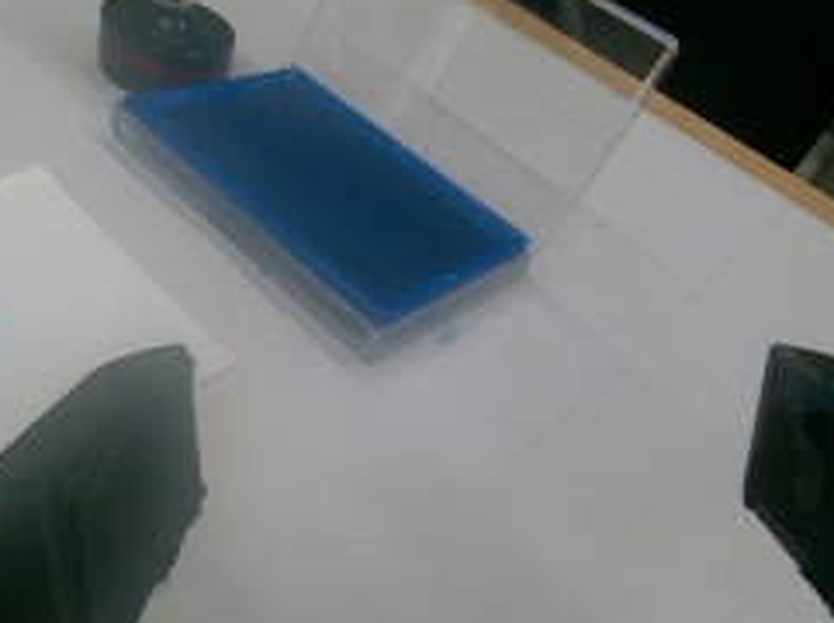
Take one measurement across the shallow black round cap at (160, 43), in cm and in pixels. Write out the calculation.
Real size ≈ 5.0 cm
Endpoints: (102, 43), (233, 43)
Size in pixels = 233 − 102 = 131 px
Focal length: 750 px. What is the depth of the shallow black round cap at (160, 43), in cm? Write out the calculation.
Depth = focal length × real size / size in pixels = 750 × 5.0 / 131 = 28.6 cm
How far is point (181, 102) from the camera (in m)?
0.275
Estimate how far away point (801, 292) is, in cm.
34.4
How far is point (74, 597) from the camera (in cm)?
6.8
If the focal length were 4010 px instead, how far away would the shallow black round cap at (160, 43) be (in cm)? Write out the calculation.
Depth = focal length × real size / size in pixels = 4010 × 5.0 / 131 = 153.1 cm
